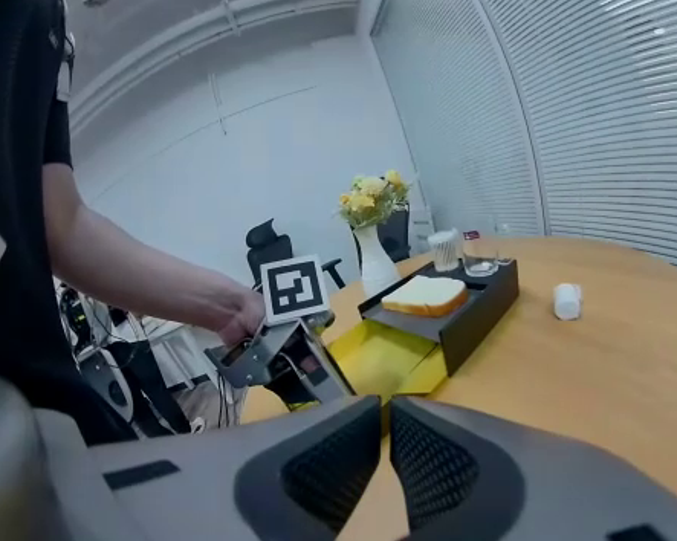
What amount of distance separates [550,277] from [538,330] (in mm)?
202

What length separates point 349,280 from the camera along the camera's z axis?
2.003 m

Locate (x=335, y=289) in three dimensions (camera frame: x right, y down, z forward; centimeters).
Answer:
(-3.0, 16.9, 206.7)

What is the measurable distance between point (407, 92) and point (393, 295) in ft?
5.350

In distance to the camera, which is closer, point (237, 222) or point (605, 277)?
point (605, 277)

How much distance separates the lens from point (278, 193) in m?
1.878

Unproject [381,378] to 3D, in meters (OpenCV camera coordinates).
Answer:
(0.060, 0.163, 0.322)

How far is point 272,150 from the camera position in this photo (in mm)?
1815

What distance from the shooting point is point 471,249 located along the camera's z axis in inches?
13.65

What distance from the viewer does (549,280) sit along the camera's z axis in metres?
0.363

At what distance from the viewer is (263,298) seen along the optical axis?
0.249 m

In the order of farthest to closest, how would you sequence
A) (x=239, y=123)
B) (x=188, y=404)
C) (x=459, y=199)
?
(x=188, y=404)
(x=239, y=123)
(x=459, y=199)

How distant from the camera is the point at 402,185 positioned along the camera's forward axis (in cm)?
51.0

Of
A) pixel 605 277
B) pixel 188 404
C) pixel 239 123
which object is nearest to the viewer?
pixel 605 277

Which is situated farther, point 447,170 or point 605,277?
point 447,170

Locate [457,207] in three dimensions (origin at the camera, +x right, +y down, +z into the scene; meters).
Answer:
(0.730, -0.412, 1.300)

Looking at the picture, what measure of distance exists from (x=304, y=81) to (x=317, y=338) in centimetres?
222.0

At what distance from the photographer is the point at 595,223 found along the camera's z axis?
45.2 centimetres

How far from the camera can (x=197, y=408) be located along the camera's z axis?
181.6cm

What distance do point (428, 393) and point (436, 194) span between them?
1.561 metres

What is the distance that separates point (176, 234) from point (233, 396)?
4.761 feet

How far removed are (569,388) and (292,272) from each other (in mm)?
340

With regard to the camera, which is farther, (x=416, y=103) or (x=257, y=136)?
(x=257, y=136)
